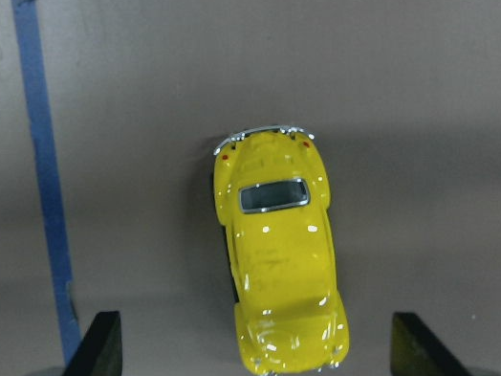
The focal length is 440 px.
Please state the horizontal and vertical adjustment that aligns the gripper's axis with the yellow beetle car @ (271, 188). 0.3 inches to the right, then 1.9 inches up
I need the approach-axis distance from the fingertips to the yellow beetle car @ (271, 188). 0.5 inches
